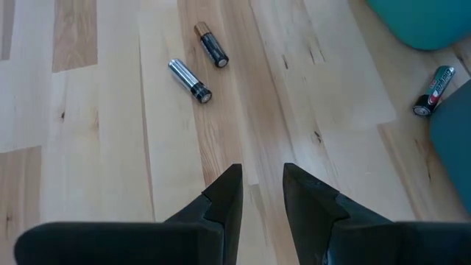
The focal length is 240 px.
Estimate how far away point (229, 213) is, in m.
0.07
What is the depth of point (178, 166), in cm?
20.1
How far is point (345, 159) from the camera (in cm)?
19.8
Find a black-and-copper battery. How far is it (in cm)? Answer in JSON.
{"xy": [210, 43], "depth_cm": 22.2}
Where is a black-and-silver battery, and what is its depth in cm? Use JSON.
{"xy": [195, 87], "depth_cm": 20.9}
